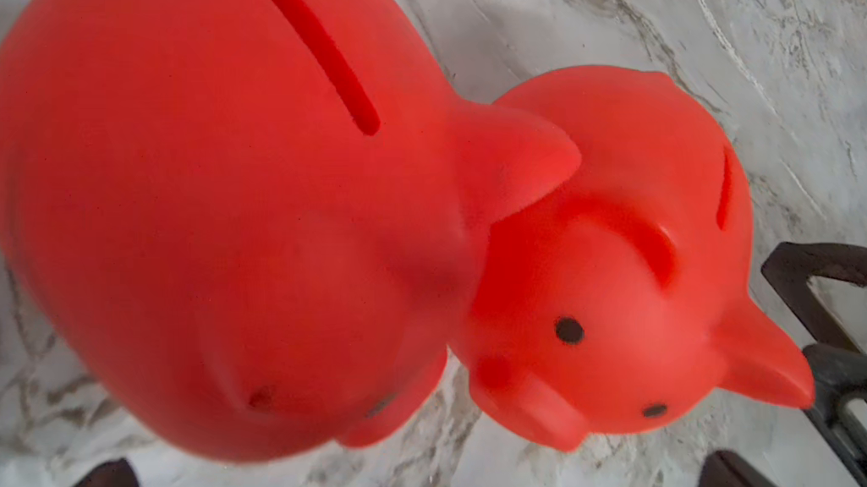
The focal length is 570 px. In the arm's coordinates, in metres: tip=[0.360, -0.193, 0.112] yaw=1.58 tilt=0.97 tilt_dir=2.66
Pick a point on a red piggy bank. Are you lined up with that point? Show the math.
Red piggy bank: at (247, 186)
Spot straight below the gripper: (235, 440)
Offset right in the image ≈ -0.034 m (measured in the arm's xy plane; from this camera angle, the point appears right of the landing spot)
Offset up in the image ≈ 0.042 m
Image right, in the arm's axes = (cos(yaw), sin(yaw)) = (cos(1.58), sin(1.58)) = (-0.009, 1.000)
Image up, in the arm's axes = (-sin(yaw), cos(yaw)) = (-1.000, -0.009)
Move = offset right * image right + offset up * image up = -0.034 * (-0.009, 1.000) + 0.042 * (-1.000, -0.009) = (-0.042, -0.034) m
Target = tip + move = (0.360, -0.193) + (-0.042, -0.034) = (0.318, -0.227) m
Length of the move = sqrt((-0.042)^2 + (-0.034)^2) = 0.054 m
Lined up (within 0.02 m)? 0.054 >= 0.02, so no
